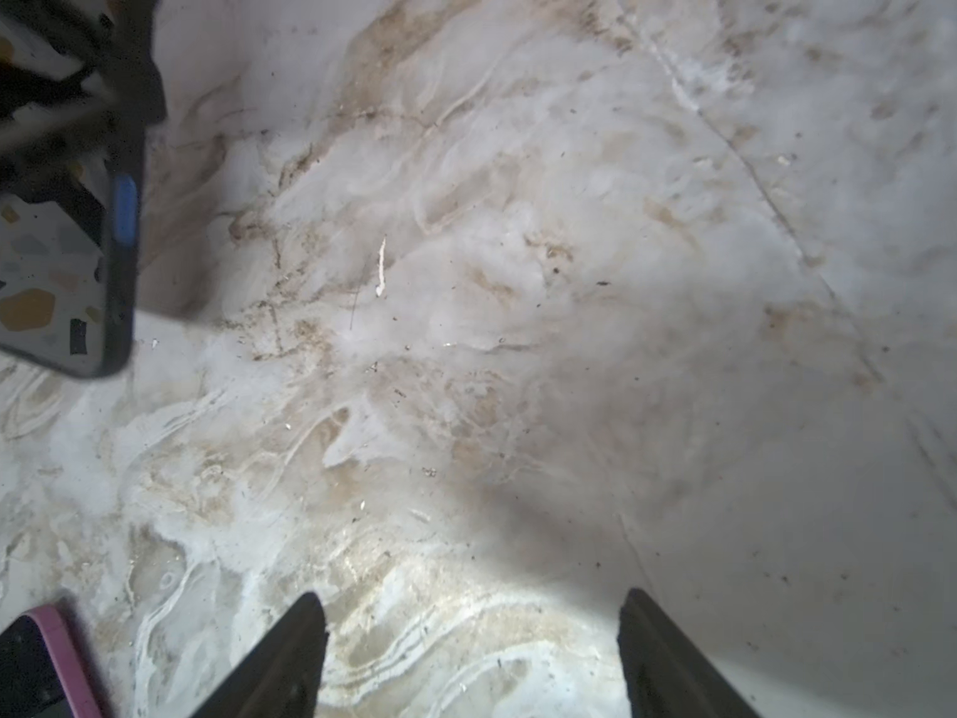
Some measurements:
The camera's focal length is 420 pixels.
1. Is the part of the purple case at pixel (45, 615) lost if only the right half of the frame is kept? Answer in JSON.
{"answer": "yes"}
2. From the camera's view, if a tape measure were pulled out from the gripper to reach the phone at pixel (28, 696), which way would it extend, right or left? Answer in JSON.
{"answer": "left"}
